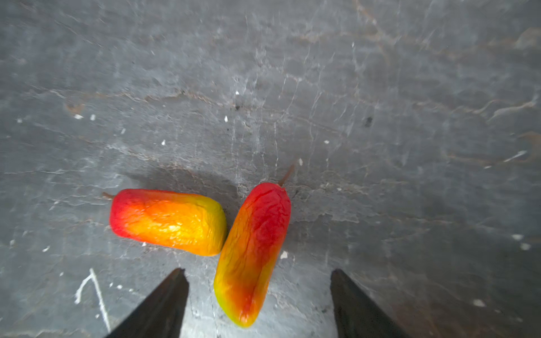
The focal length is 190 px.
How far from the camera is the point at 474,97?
152mm

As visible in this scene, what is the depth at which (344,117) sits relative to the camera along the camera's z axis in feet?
0.512

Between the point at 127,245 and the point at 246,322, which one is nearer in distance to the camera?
the point at 246,322

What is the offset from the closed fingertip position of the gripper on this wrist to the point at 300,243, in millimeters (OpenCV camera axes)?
(31, 4, 49)

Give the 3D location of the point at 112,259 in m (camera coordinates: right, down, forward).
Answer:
(-0.117, 0.068, 0.151)

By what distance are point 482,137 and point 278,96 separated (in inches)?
6.33

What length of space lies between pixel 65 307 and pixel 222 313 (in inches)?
4.90

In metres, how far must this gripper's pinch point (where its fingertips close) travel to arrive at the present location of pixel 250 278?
0.022

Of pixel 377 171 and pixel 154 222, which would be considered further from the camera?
pixel 377 171

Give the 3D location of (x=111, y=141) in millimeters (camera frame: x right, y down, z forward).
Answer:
(-130, -21, 166)

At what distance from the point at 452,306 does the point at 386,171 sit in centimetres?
9.5

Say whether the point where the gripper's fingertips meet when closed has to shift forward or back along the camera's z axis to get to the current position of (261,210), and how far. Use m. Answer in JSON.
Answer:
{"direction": "forward", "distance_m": 0.023}

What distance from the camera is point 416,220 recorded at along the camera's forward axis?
0.464 ft

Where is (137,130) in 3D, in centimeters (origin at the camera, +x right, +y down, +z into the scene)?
(-10.7, -3.0, 16.6)

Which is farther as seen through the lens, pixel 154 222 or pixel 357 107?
pixel 357 107

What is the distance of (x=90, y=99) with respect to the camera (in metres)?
0.173

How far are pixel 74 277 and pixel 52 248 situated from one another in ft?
0.100

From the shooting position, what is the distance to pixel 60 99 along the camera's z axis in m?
0.175

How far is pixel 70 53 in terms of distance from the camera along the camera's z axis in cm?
18.2

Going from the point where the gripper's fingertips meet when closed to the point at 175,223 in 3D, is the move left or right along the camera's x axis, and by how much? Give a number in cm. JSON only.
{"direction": "left", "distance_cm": 5.4}

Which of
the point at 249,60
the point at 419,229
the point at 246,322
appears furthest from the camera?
the point at 249,60

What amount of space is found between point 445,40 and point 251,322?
251 mm

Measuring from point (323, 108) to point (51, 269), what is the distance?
9.97 inches

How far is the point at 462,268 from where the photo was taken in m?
0.135

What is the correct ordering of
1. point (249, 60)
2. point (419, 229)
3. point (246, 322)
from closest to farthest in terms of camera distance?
point (246, 322), point (419, 229), point (249, 60)

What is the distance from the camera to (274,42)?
0.170 m

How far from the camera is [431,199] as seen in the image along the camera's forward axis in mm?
143
